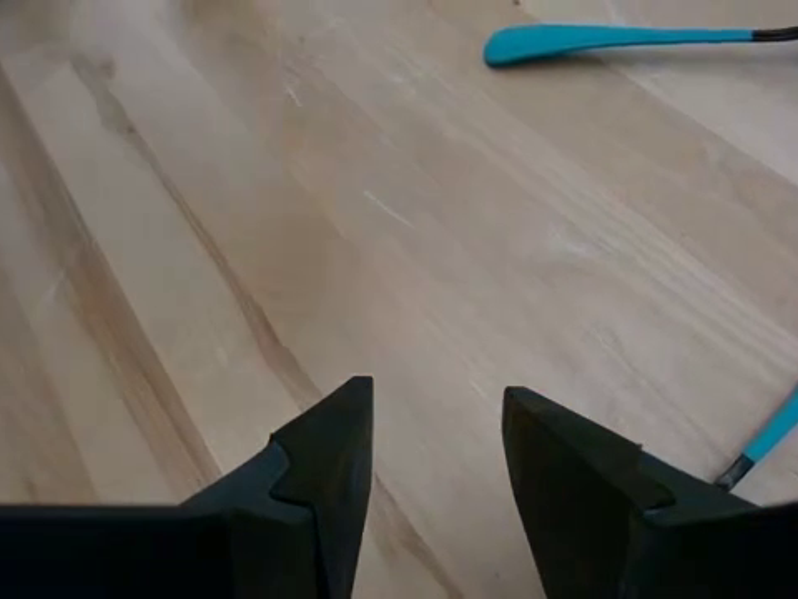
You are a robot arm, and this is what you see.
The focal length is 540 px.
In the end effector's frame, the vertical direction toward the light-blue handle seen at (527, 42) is up.
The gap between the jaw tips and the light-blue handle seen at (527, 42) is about 200mm.
